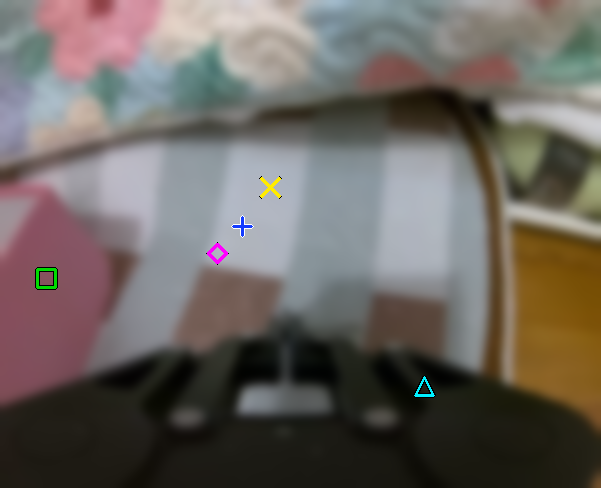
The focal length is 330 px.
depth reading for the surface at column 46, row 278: 16.7 centimetres.
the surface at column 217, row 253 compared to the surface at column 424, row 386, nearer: The surface at column 424, row 386.
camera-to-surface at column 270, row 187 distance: 26.1 centimetres.
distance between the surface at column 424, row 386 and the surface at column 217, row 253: 21.0 centimetres.
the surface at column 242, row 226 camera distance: 25.8 centimetres.
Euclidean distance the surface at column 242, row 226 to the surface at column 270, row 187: 3.8 centimetres.
